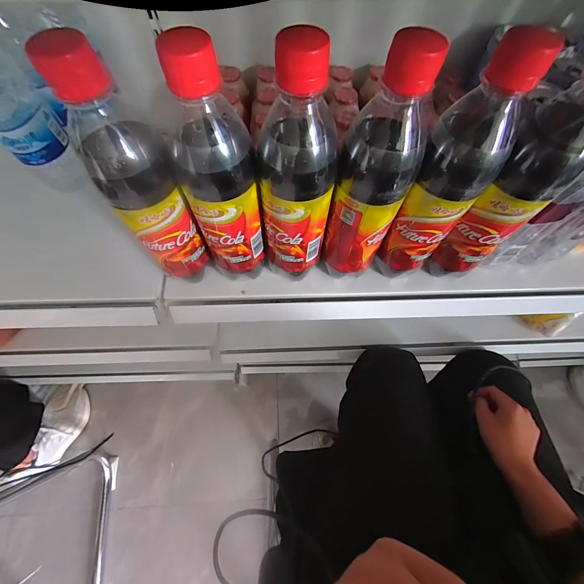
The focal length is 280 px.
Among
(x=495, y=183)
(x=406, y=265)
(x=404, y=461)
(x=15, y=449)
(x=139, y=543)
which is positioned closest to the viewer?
(x=495, y=183)

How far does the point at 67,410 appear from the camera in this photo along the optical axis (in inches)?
34.64

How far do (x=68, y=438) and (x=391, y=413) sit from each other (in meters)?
0.99

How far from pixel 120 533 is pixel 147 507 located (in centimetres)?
8.6

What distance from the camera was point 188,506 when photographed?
881mm

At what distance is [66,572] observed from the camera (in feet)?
2.73

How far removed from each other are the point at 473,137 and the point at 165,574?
1.21m

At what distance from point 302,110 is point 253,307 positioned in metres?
0.23

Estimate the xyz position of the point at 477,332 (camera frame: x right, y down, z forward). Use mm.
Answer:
(480, 104, 730)

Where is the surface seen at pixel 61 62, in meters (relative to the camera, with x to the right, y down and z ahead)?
(-0.118, -0.118, 0.144)

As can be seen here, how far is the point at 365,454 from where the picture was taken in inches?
19.32

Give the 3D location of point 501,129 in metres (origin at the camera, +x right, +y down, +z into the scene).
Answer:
(0.140, -0.109, 0.189)

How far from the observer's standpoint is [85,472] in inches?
35.27

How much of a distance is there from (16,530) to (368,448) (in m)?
1.10

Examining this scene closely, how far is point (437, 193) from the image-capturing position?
0.767ft

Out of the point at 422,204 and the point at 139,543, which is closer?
the point at 422,204

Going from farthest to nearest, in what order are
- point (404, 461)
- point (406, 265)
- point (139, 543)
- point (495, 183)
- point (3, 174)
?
point (139, 543) → point (3, 174) → point (404, 461) → point (406, 265) → point (495, 183)

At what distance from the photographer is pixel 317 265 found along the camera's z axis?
353 millimetres

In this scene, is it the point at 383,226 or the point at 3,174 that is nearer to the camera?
the point at 383,226

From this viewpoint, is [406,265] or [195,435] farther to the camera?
[195,435]

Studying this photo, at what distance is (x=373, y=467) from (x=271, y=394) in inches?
21.08

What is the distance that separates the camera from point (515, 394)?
527mm

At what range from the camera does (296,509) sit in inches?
19.27
